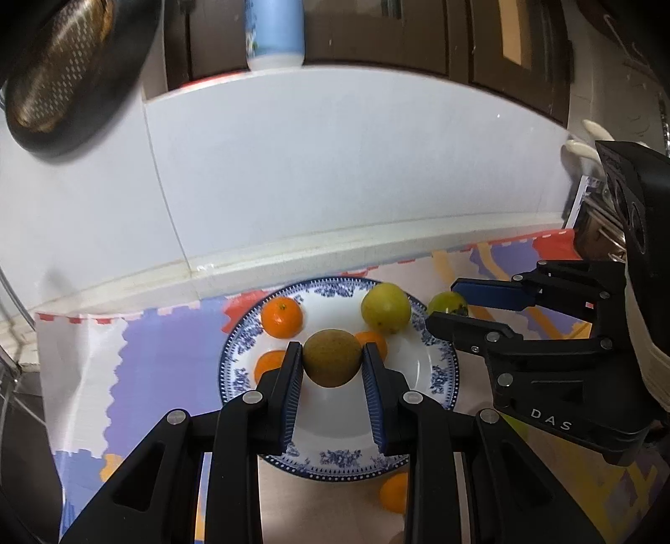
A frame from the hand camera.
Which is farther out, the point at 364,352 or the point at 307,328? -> the point at 307,328
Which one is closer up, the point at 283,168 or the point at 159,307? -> the point at 283,168
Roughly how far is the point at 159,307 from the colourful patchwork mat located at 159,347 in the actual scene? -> 0.061 metres
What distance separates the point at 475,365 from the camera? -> 0.217 metres
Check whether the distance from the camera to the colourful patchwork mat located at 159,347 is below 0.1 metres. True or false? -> false
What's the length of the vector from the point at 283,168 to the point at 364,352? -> 0.198 metres
